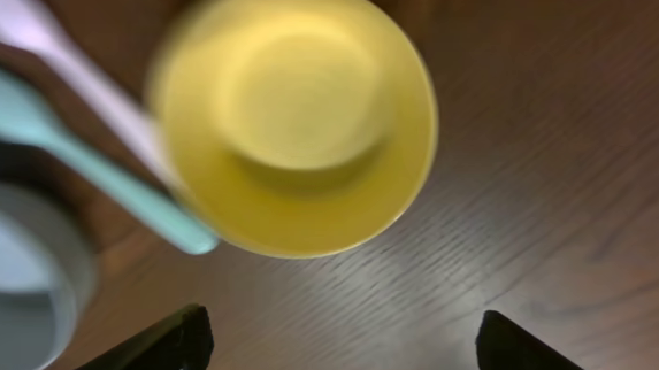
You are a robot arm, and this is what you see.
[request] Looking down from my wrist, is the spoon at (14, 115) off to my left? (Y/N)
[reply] Y
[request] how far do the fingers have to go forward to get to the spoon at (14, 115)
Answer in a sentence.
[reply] The forward offset of the spoon at (14, 115) from the gripper's fingertips along the approach axis is 12.6 cm.
